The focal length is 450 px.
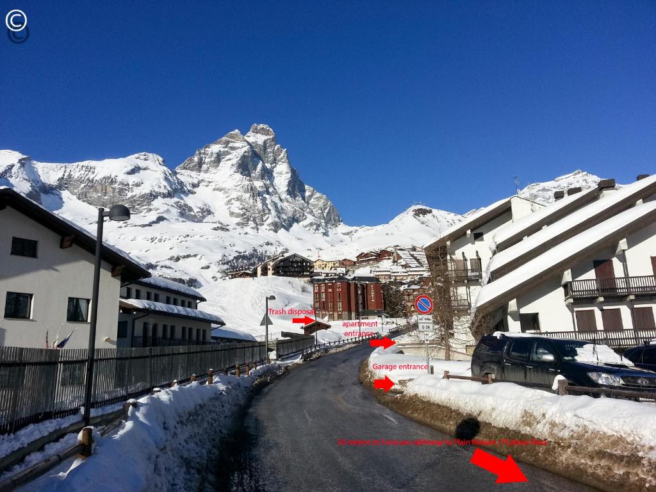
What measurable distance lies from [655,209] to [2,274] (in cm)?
3662

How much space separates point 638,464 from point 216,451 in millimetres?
8120

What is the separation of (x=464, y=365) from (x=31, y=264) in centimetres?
2256

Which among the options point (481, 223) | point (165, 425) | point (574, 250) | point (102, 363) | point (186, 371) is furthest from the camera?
point (481, 223)

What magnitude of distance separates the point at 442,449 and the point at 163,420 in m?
6.05

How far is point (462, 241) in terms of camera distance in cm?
4072

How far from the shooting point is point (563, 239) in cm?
3100

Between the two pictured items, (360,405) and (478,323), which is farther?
(478,323)

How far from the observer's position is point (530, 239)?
110 ft

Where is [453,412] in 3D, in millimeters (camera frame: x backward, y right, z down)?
(-12188, 3382, 4467)

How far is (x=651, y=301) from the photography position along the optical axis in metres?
27.9

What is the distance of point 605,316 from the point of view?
2812 centimetres

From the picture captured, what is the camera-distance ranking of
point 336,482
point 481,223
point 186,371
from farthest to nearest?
point 481,223 > point 186,371 > point 336,482

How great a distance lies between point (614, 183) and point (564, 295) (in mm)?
16705

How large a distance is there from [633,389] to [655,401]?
1716 millimetres

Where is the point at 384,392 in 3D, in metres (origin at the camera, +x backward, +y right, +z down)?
(-19.36, 2.42, 6.25)

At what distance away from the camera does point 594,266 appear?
95.0ft

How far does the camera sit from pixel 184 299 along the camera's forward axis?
55.2 meters

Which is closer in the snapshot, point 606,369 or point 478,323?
point 606,369

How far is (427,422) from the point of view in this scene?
1289cm

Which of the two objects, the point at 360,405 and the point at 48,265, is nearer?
the point at 360,405

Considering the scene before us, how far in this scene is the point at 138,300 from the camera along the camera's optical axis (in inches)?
1497

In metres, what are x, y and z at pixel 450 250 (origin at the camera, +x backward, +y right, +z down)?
(-40.94, 11.01, 0.43)
